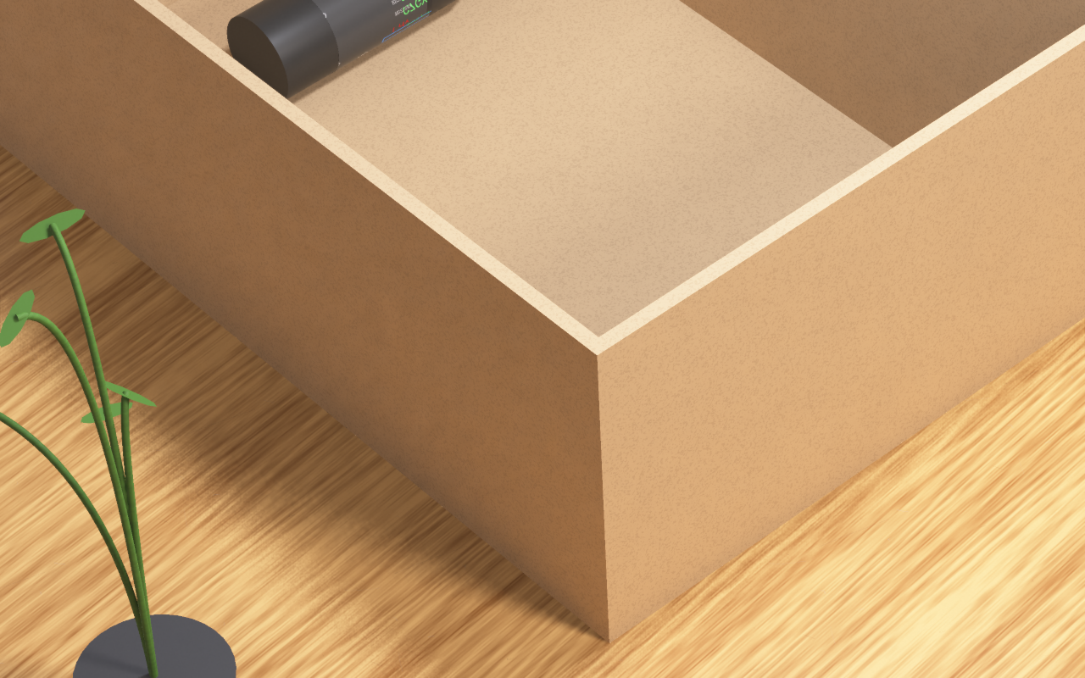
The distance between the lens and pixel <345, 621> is 2.5 m.
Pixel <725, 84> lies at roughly 2.8 m from the camera.
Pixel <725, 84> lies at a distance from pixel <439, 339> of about 0.4 m.
